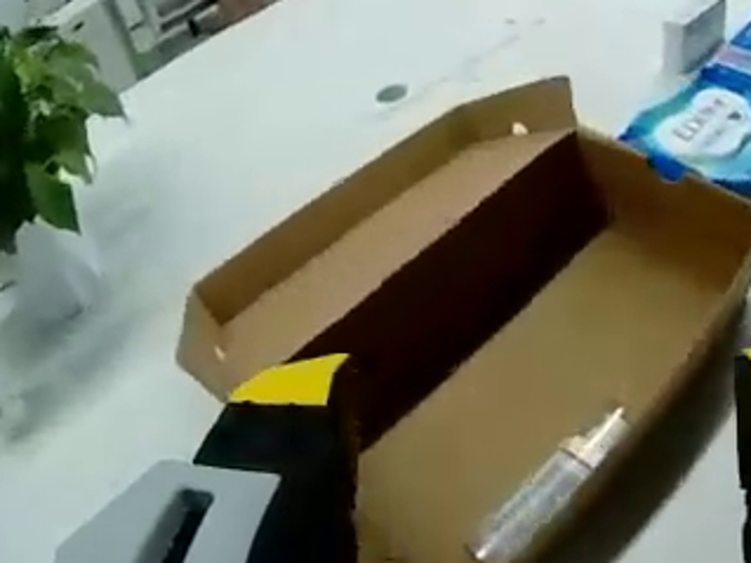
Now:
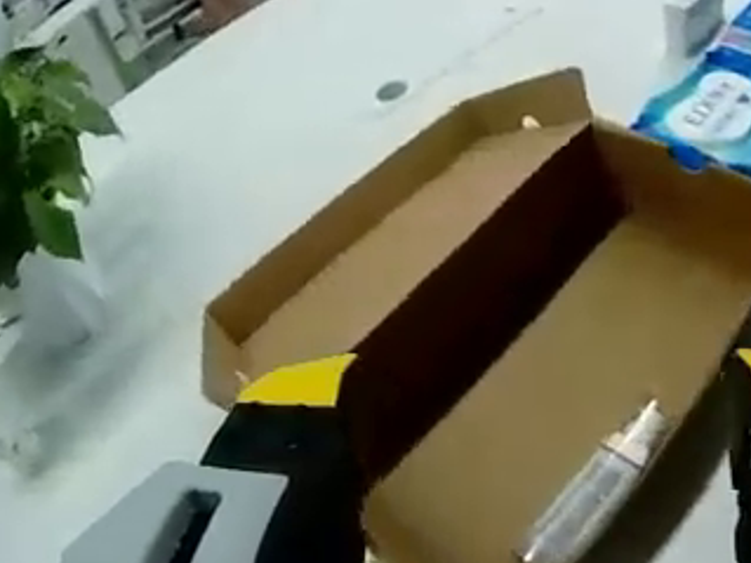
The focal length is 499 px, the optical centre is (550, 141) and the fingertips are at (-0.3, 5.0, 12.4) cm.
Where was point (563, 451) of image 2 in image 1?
[525, 451]
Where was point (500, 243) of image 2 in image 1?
[474, 245]
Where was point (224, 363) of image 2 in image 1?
[204, 339]
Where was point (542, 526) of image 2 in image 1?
[497, 524]
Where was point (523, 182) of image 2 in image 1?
[501, 185]
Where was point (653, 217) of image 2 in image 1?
[633, 227]
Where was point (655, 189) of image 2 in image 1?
[636, 199]
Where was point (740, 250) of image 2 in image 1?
[714, 262]
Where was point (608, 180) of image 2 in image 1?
[591, 188]
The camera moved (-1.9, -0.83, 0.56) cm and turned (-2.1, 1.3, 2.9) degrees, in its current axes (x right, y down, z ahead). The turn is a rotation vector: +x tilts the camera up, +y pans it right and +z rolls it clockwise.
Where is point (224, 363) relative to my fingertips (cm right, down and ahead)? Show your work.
Same point in image 1: (204, 339)
Lens distortion: too large to triangulate
Estimated depth ≈ 24.0 cm
Right of the camera ≈ -20.4 cm
Down from the camera ≈ 13.9 cm
From the fingertips = (right, down, depth) - fingertips = (-20.4, 13.9, 24.0) - (-0.3, 5.0, 12.4) = (-20.1, 8.9, 11.6) cm
Between the fingers? no
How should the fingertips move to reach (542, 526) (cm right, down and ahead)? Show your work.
Same point in image 1: (497, 524)
Lens distortion: too large to triangulate
Estimated depth ≈ 20.1 cm
Right of the camera ≈ -0.4 cm
Down from the camera ≈ 19.9 cm
From the fingertips = (right, down, depth) - fingertips = (-0.4, 19.9, 20.1) - (-0.3, 5.0, 12.4) = (-0.1, 14.9, 7.7) cm
Between the fingers? no
